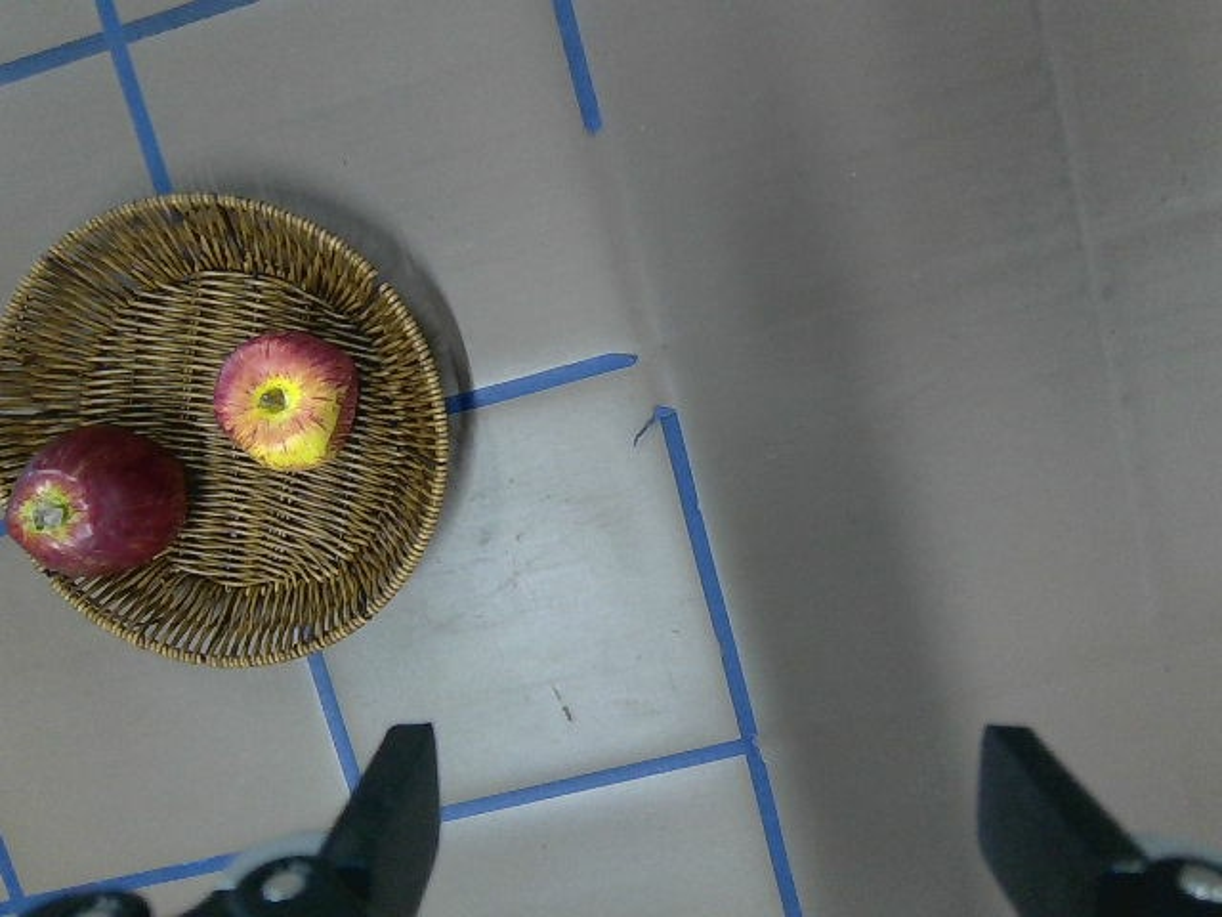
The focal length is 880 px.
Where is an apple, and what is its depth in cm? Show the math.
Pixel: (287, 390)
Edges: (260, 461), (311, 335)
Apparent span = √((311 − 260)² + (461 − 335)²) = 136 px
Physical span ≈ 6.6 cm
Depth = focal length × physical span / apparent span = 880 × 6.6 / 136 = 42.7 cm
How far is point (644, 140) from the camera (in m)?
0.468
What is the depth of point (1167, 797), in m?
0.508
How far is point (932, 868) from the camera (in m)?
0.516
